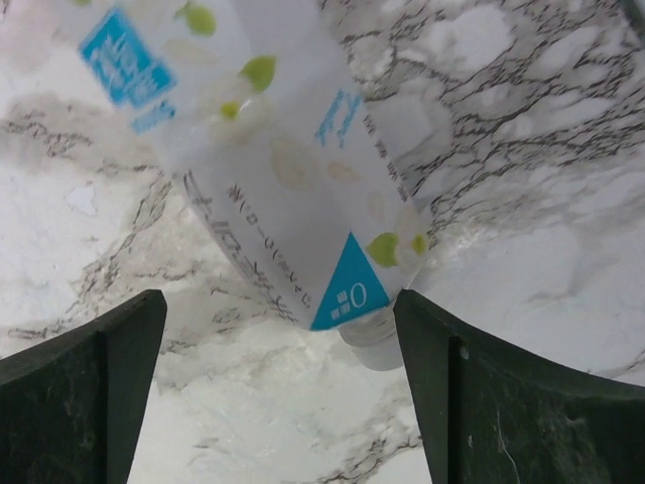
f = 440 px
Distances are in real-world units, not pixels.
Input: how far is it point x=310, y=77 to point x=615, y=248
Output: 14.2 centimeters
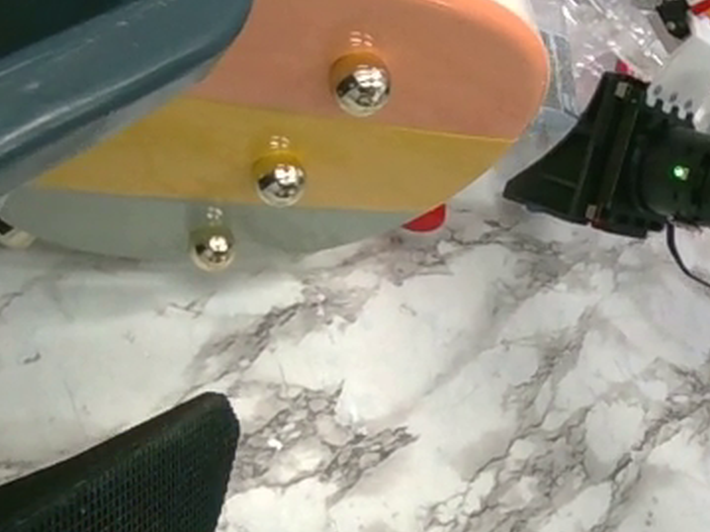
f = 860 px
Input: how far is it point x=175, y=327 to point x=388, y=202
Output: 13.5 centimeters
